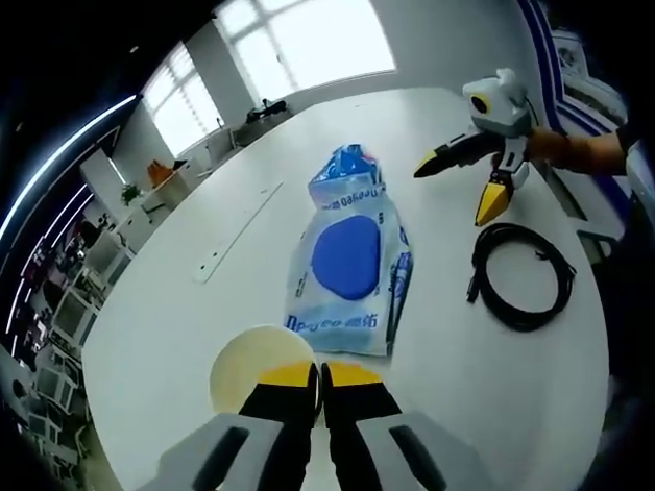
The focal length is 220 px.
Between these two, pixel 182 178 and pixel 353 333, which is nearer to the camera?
pixel 353 333

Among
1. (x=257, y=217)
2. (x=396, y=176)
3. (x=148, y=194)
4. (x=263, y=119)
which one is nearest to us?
(x=396, y=176)

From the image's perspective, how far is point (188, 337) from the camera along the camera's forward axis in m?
0.26

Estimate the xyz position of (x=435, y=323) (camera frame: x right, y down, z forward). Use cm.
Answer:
(9.9, 7.0, 17.6)

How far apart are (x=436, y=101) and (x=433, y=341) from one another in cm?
106.7

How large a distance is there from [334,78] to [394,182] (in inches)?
91.96

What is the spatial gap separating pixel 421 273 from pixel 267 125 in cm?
251.9

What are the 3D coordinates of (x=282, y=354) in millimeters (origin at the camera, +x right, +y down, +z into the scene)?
(-26, 61, 112)

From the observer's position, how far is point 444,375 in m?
0.14

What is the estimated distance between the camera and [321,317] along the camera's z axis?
0.20 metres

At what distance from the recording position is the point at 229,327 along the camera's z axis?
9.70 inches

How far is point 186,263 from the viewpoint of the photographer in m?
0.41

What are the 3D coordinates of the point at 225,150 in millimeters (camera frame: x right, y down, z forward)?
(-1227, -1175, 2324)

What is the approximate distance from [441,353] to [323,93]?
2.62m

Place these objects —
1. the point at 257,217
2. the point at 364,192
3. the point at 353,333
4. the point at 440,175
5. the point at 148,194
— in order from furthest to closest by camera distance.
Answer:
the point at 148,194, the point at 257,217, the point at 440,175, the point at 364,192, the point at 353,333

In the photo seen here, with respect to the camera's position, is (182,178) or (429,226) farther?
(182,178)

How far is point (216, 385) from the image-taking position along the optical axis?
0.342ft

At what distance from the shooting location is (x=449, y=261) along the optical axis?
0.22 m

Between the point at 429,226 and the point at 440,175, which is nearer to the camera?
the point at 429,226

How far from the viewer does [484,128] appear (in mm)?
201

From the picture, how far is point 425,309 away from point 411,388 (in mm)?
76

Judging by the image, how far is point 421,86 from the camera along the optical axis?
1622 millimetres

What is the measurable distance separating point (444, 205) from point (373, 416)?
0.29 m
